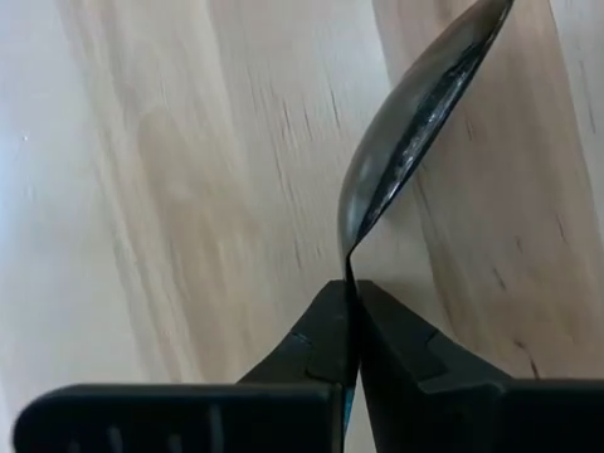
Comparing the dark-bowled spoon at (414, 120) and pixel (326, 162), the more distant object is pixel (326, 162).
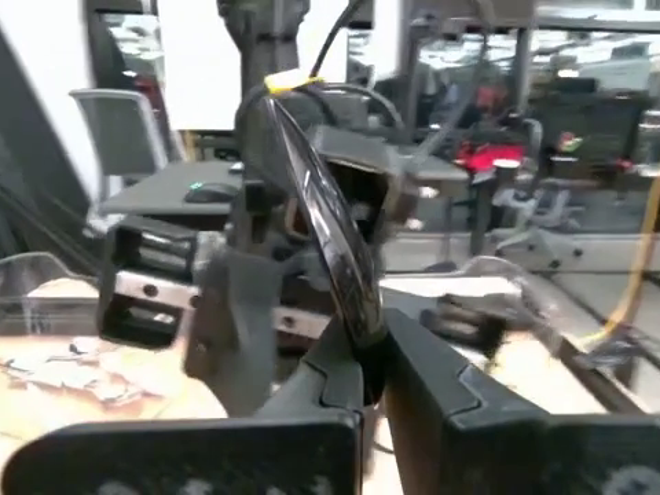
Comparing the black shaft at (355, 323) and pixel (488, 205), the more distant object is pixel (488, 205).
